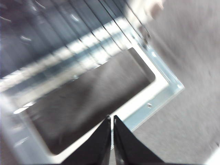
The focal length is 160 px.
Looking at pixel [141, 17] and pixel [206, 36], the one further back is pixel [206, 36].
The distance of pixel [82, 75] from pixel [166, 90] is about 6 inches.
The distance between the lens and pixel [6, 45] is 11 inches.
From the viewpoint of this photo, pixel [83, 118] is 11 inches away.
